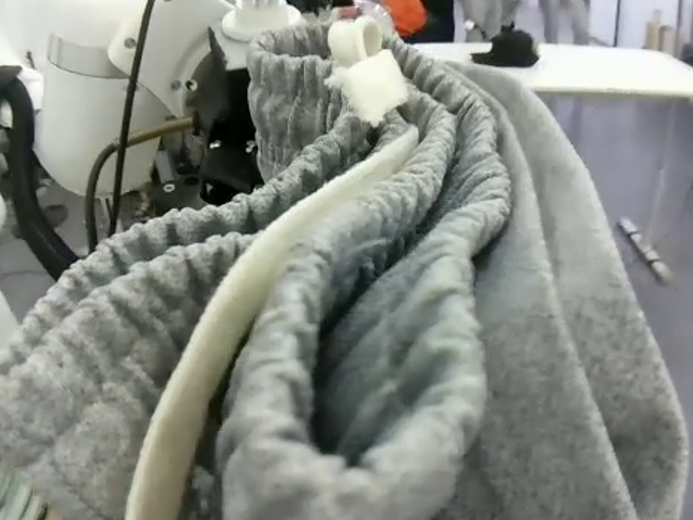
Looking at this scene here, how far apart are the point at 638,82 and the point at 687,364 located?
1005 millimetres

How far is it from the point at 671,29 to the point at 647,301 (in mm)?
3332

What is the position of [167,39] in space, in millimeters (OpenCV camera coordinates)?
(-92, -114, 253)

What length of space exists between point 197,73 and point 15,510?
0.720 m

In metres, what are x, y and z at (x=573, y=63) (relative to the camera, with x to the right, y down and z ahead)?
(0.850, -0.728, 1.803)

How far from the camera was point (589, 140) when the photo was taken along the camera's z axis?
3.215 meters

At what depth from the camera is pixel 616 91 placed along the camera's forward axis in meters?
1.573

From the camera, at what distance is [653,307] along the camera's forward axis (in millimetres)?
1916

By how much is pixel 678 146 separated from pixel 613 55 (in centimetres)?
165.7

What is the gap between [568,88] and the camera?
158.1 cm

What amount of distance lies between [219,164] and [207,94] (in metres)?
0.045

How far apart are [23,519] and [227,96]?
72.5 cm

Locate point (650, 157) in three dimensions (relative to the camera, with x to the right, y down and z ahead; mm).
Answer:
(1921, -640, 2993)

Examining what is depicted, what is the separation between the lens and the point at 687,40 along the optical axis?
12.998 ft

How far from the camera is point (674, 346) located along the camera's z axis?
1.732 m

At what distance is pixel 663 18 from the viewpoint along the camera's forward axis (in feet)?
13.828

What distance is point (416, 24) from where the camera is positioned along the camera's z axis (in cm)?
336.4

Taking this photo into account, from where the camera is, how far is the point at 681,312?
1872 mm
